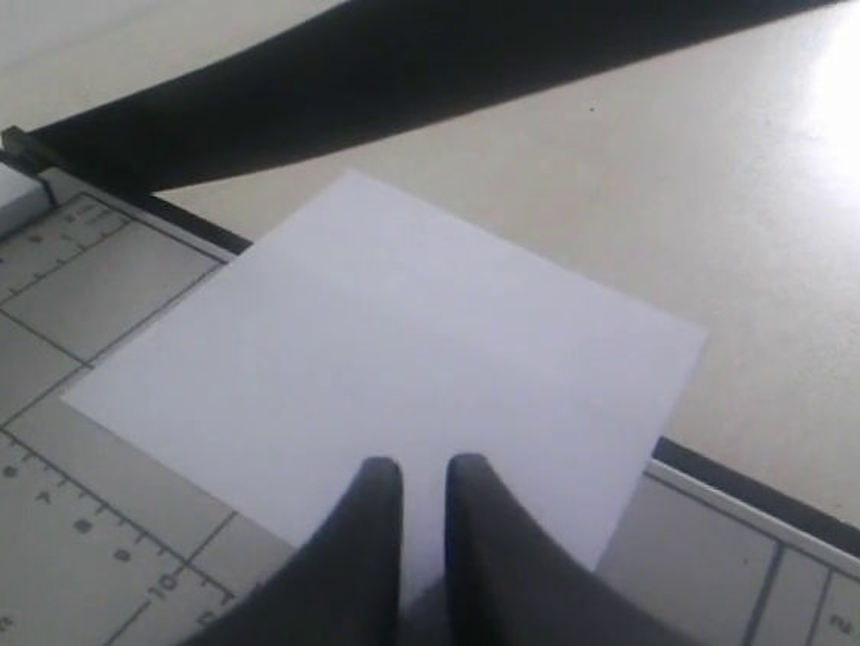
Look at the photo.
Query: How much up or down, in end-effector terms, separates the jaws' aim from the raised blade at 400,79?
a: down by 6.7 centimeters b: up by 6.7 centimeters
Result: b
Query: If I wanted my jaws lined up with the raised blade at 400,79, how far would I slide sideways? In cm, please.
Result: left by 0.6 centimeters
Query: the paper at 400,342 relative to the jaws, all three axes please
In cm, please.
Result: left by 0.8 centimeters, then up by 0.5 centimeters, then forward by 7.2 centimeters
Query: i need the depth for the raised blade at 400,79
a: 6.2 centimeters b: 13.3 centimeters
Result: b
